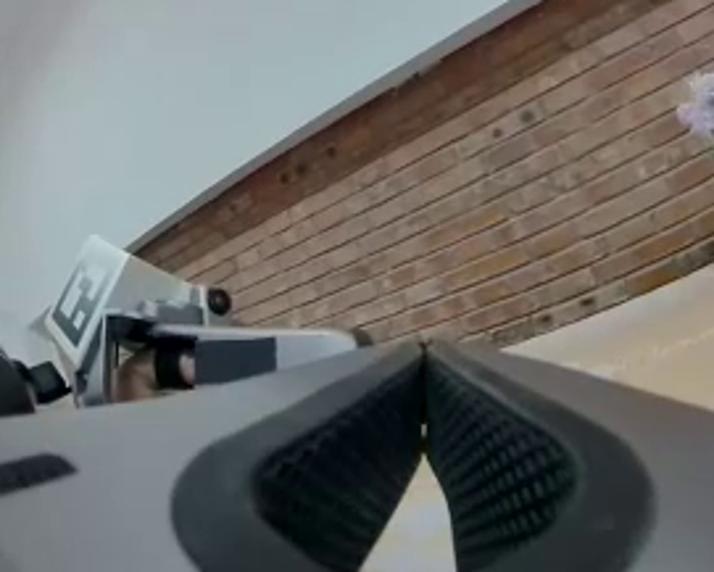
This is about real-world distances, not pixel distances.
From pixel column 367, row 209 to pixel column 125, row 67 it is 1.170 m.
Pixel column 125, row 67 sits 1.339 m from the camera.
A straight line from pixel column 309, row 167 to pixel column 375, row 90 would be 0.345 m long.
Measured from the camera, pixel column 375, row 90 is 0.903 m away.
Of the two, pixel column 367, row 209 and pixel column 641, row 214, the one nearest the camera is pixel column 641, row 214.
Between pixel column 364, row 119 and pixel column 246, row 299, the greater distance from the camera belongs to pixel column 246, row 299.
